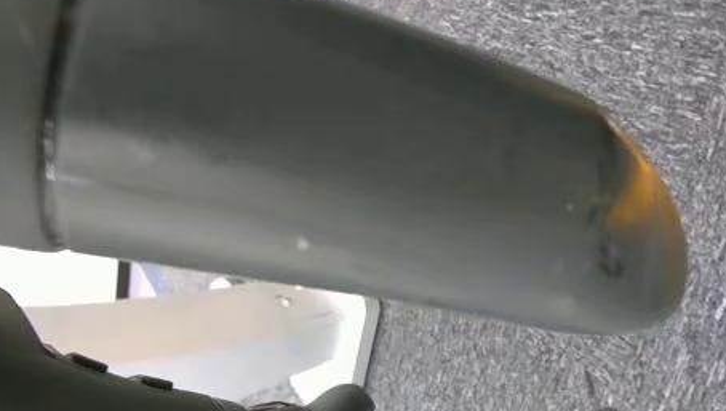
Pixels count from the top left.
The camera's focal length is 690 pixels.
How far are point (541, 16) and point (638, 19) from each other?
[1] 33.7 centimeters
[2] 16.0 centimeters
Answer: 2
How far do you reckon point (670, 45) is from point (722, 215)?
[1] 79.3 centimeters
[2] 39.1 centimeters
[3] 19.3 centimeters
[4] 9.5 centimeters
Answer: 3
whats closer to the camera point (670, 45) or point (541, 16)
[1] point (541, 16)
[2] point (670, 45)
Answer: 2
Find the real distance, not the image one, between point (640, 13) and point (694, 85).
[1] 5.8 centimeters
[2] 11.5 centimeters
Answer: 2
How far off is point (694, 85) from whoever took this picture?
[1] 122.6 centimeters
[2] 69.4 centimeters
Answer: 2
